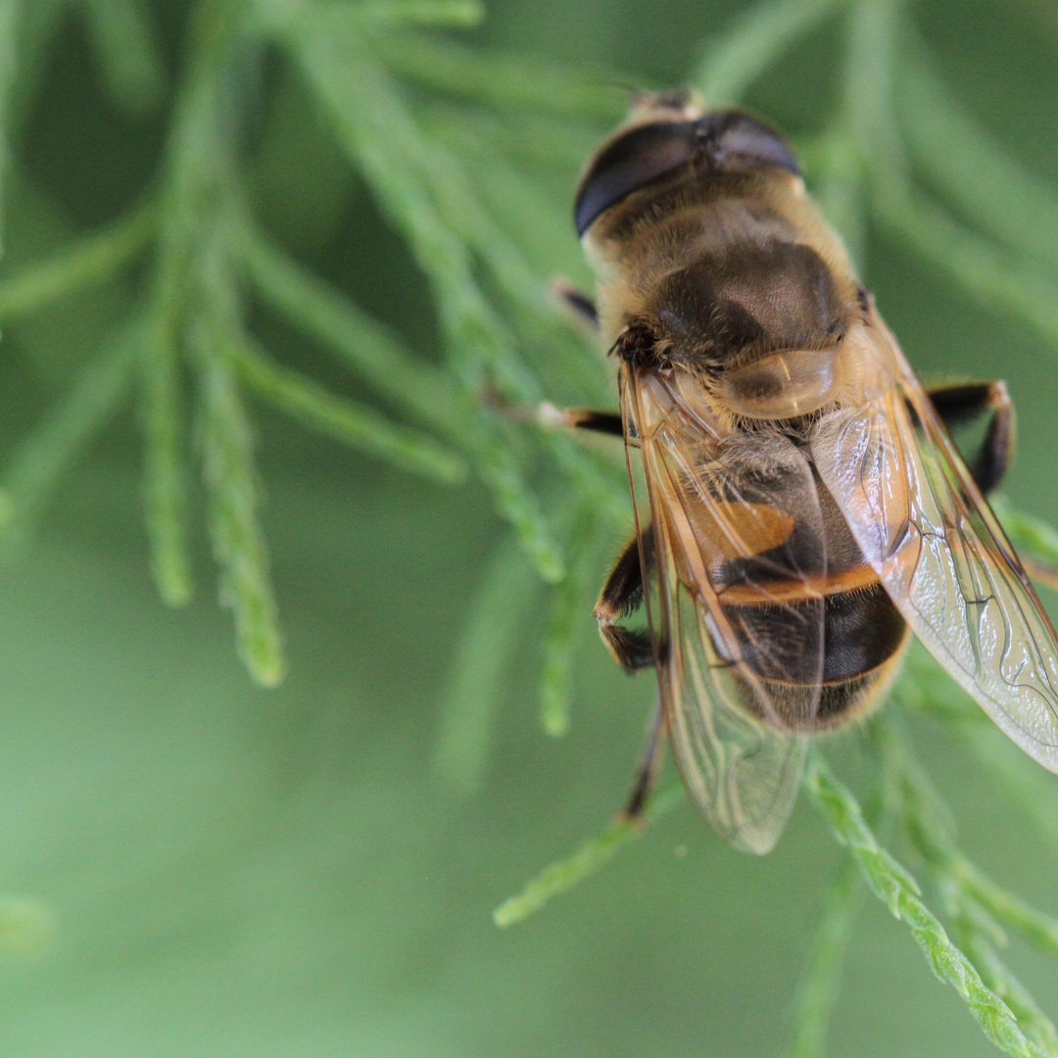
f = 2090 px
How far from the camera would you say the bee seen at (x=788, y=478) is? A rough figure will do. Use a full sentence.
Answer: From the viewpoint of this photo, the bee seen at (x=788, y=478) is 4 centimeters away.
